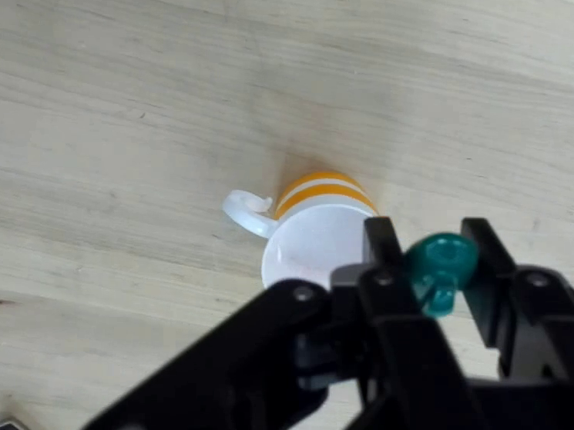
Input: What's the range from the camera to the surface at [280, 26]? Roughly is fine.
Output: 13 in or so.
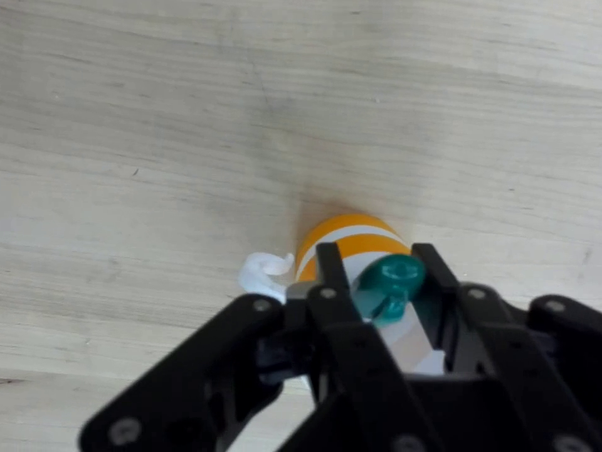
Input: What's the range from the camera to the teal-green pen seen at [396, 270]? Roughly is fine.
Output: 6 in or so.
